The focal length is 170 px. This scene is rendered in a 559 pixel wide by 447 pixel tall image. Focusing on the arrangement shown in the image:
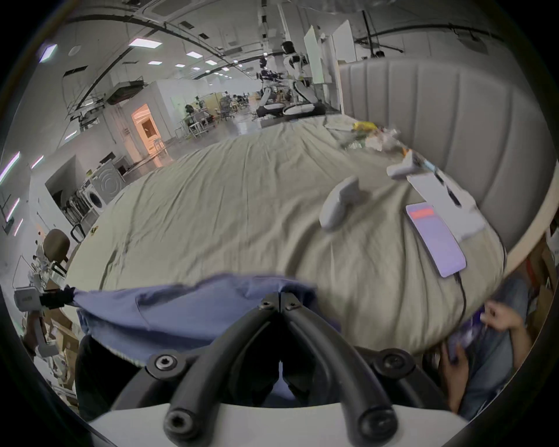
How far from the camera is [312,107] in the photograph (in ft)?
7.29

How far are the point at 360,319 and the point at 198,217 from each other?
418mm

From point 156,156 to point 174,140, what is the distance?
4.417 ft

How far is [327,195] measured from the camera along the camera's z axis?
359mm

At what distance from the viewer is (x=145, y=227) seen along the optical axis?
437 millimetres

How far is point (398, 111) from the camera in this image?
16.30 inches

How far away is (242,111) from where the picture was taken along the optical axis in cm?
566.8

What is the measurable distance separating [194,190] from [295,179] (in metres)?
0.35

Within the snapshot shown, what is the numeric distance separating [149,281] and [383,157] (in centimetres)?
72.5

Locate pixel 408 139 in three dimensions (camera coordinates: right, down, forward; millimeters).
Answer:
(469, -308, 430)

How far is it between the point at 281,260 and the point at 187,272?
18.8cm

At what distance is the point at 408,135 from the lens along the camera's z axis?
421 millimetres

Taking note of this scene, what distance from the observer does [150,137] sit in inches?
204.01

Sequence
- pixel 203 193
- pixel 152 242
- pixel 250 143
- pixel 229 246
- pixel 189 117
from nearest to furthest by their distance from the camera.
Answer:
1. pixel 229 246
2. pixel 152 242
3. pixel 203 193
4. pixel 250 143
5. pixel 189 117

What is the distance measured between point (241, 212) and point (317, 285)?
23.9 cm

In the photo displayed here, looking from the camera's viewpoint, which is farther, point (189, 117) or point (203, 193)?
point (189, 117)

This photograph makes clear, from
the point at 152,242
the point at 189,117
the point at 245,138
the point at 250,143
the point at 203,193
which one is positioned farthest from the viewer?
the point at 189,117

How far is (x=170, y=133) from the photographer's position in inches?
211.69

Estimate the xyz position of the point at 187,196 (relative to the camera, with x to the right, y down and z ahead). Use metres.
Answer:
(-0.317, -0.093, 0.506)

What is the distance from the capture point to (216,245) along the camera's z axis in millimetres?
323

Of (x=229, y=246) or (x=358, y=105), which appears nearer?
(x=229, y=246)

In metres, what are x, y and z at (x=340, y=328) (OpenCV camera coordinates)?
(0.078, 0.134, 0.176)

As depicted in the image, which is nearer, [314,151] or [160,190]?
[314,151]
